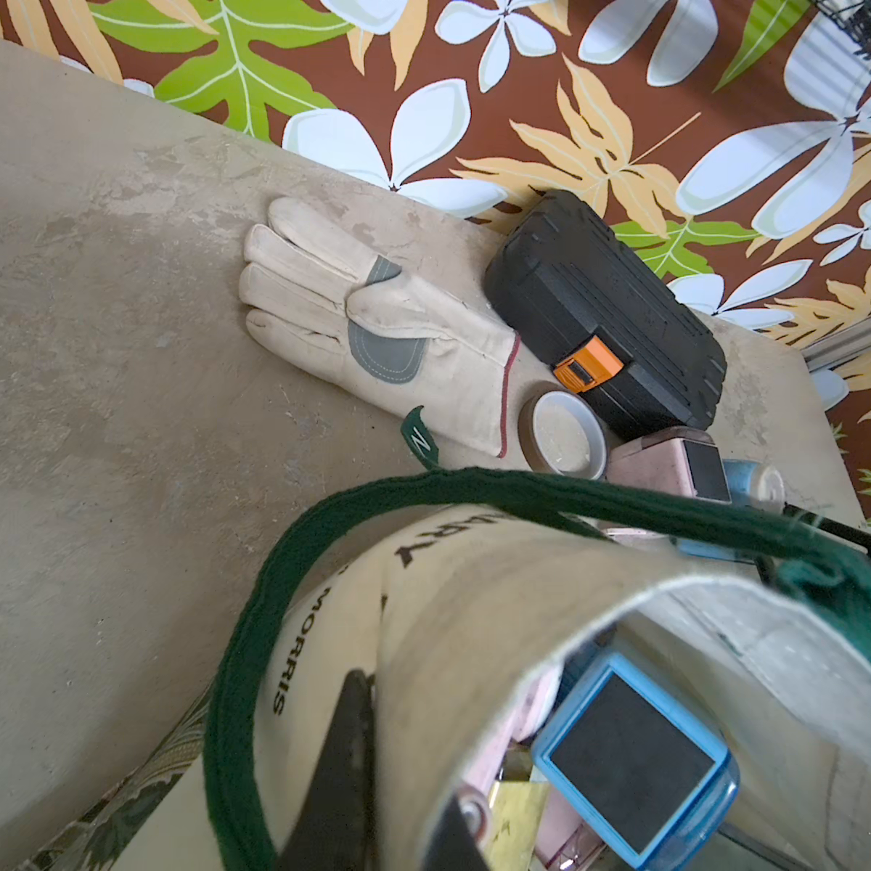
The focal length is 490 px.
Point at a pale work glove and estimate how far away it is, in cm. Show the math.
Position in the image: (348, 316)
Edges: (244, 251), (506, 410)
Apparent span = √((506 − 244)² + (410 − 251)²) = 306 px
Actual span ≈ 24.5 cm
Depth = focal length × actual span ÷ apparent span = 490 × 24.5 ÷ 306 = 39.2 cm
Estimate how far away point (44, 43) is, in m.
0.372
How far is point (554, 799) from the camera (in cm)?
22.0
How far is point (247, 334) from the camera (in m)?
0.354
